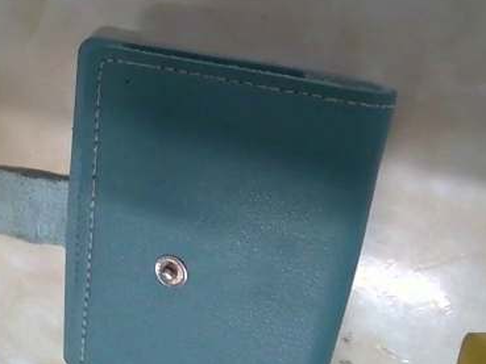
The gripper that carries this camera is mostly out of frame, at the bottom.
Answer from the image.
* **pre-approach fingertip alignment for the teal cover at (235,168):** 0.3 cm to the right / 2.0 cm up
* **the metal snap separation from fingertips:** 4.1 cm
* **the teal cover forward distance from tips along the gripper's axis:** 3.8 cm
